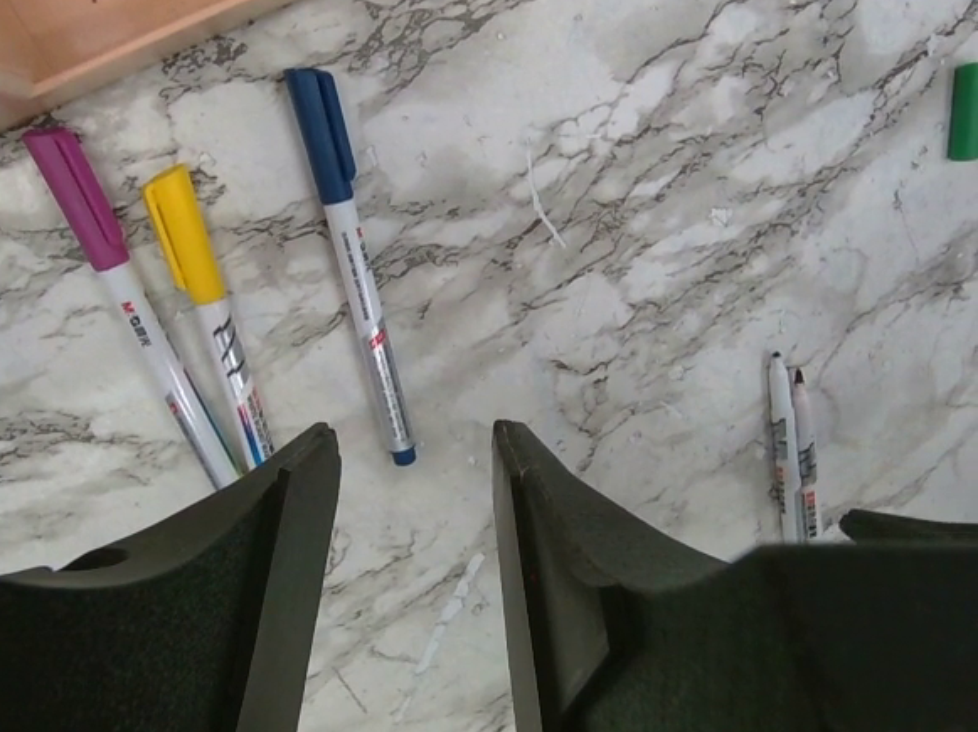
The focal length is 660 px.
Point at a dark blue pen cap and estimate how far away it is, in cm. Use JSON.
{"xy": [313, 93], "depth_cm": 19.7}
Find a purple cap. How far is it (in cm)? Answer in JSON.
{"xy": [56, 150], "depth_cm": 18.0}
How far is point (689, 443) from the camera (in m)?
0.304
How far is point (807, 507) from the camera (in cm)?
33.1
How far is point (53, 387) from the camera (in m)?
0.208
